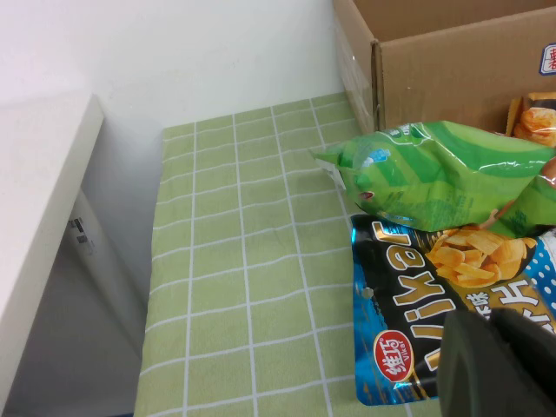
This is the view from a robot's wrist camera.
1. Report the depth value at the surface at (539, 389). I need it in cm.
About 8.0 cm.
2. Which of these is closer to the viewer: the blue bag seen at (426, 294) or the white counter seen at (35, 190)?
The blue bag.
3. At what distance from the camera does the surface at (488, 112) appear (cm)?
About 42.6 cm.
